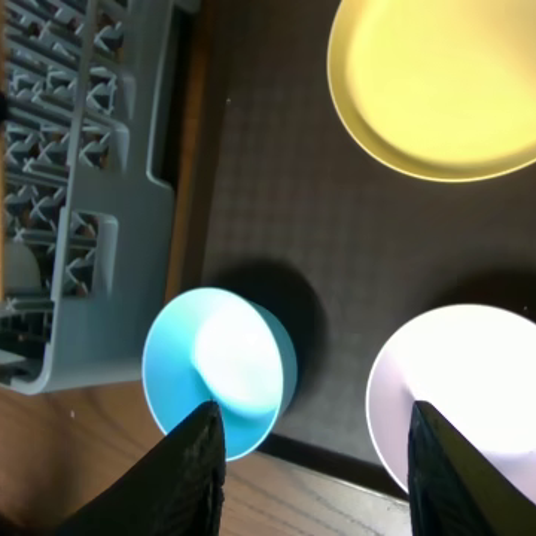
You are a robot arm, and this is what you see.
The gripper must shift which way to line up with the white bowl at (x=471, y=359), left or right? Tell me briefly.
Right, no doubt.

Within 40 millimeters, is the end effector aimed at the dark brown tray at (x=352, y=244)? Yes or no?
no

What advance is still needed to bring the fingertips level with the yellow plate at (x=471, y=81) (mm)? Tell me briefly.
Around 266 millimeters to go.

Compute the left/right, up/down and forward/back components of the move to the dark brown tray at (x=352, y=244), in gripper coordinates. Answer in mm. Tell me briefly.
Shift 28 millimeters right, 58 millimeters down and 248 millimeters forward.

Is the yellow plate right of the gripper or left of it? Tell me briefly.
Should be right.

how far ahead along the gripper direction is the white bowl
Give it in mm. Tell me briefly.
174 millimeters or so.

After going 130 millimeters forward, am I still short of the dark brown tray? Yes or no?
yes

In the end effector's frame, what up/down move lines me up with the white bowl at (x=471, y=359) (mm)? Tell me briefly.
Move the gripper 103 millimeters down.

